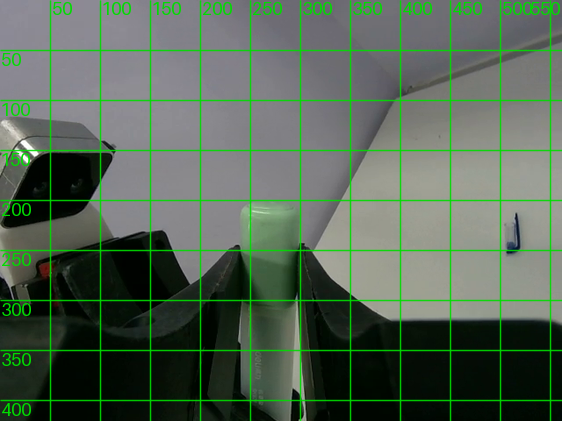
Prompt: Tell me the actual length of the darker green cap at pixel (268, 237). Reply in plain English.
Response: Tip to tip, the darker green cap at pixel (268, 237) measures about 4.1 centimeters.

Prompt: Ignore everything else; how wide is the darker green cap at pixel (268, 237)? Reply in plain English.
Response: Width-wise, the darker green cap at pixel (268, 237) comes in at 2.1 centimeters.

